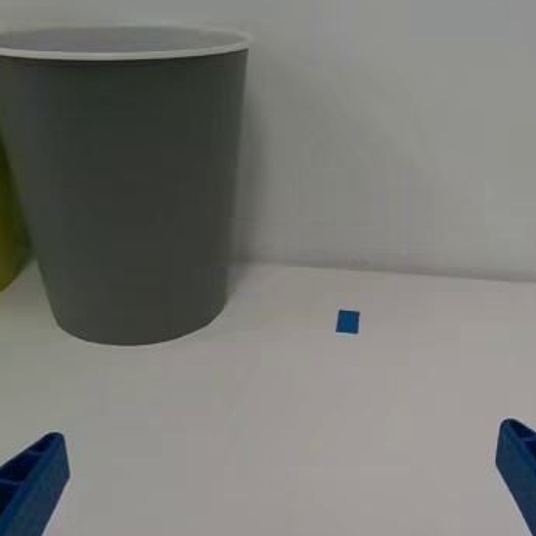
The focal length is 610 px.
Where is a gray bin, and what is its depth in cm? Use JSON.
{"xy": [123, 171], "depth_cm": 41.8}
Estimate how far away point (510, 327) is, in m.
0.539
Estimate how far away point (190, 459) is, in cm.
38.4
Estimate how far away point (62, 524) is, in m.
0.336
